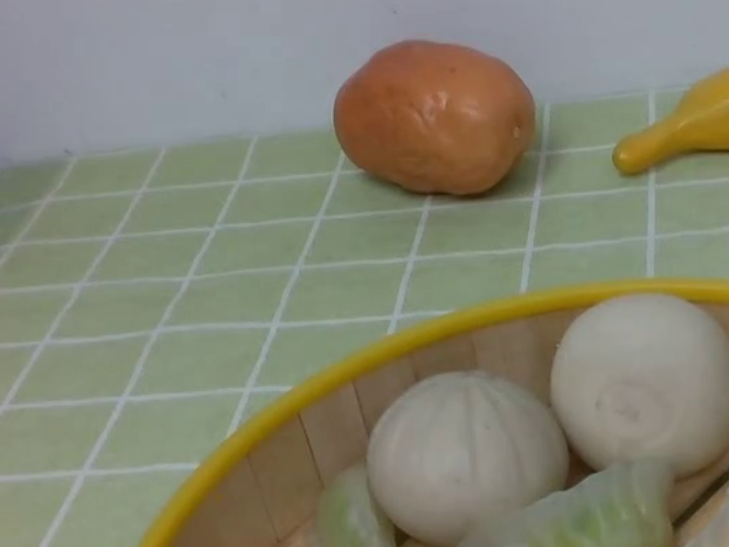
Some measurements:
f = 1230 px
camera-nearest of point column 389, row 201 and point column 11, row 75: point column 389, row 201
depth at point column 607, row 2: 21.2 in
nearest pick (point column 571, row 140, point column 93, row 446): point column 93, row 446
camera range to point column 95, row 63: 23.7 in
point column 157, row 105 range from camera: 24.0 in
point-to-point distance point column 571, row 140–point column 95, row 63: 8.9 in
